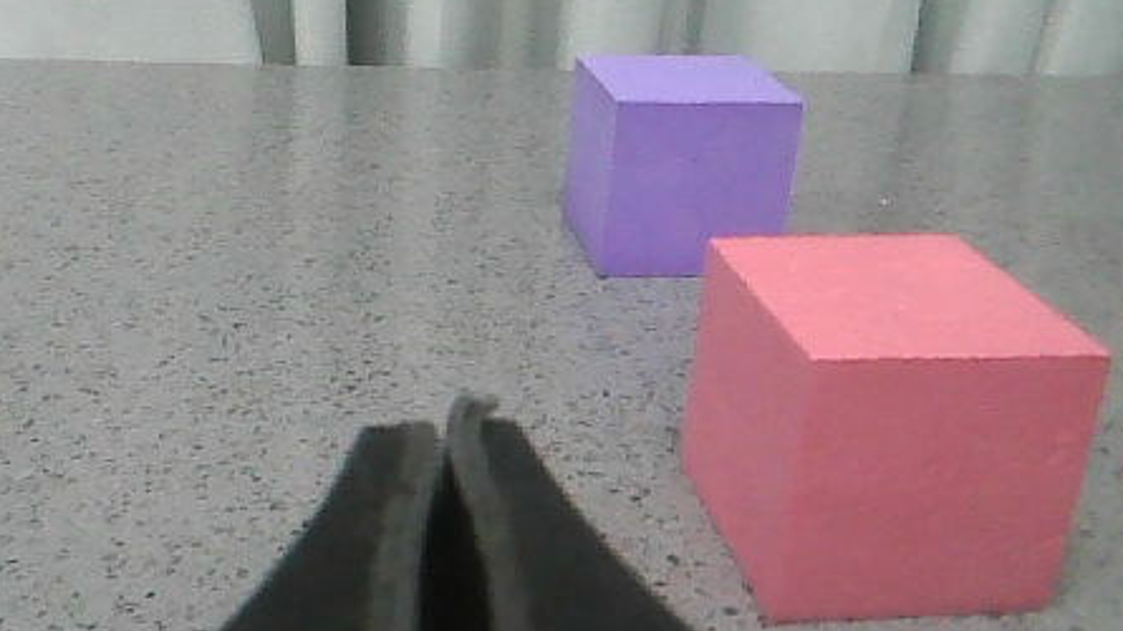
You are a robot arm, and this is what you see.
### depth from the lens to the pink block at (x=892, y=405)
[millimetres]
232 millimetres

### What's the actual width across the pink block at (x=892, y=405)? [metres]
0.086 metres

